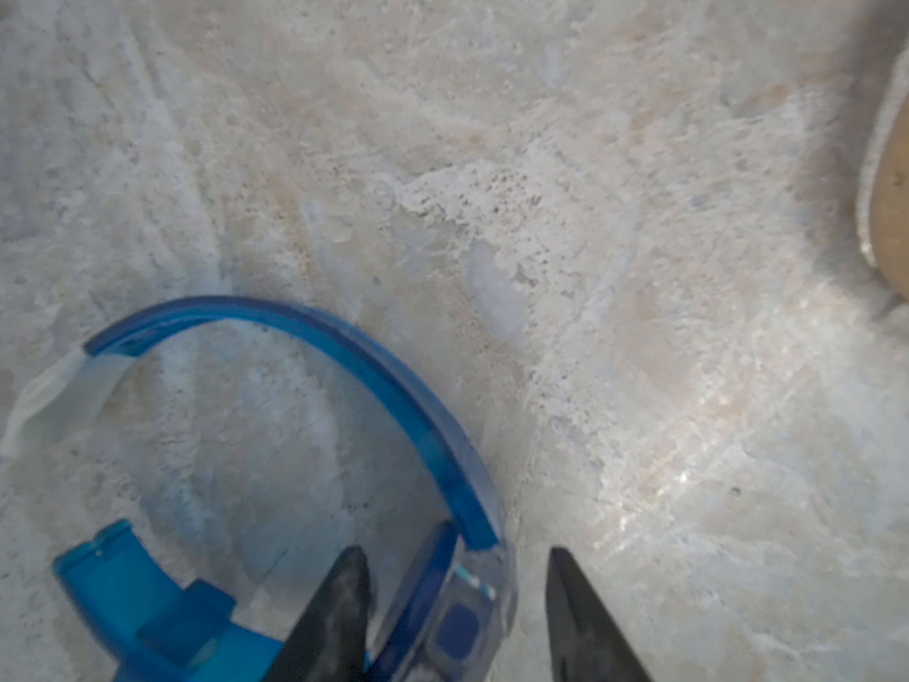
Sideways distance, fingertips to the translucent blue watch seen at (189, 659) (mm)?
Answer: Left by 52 mm
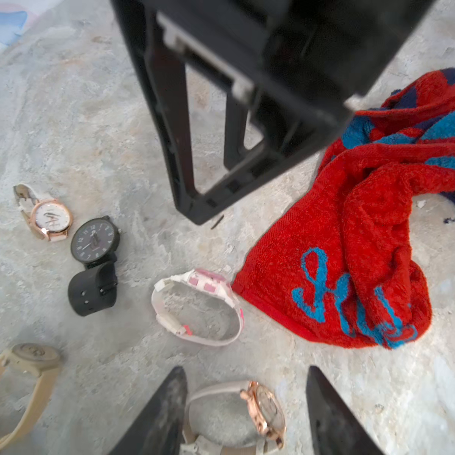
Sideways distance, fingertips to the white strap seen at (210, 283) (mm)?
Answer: Left by 27 mm
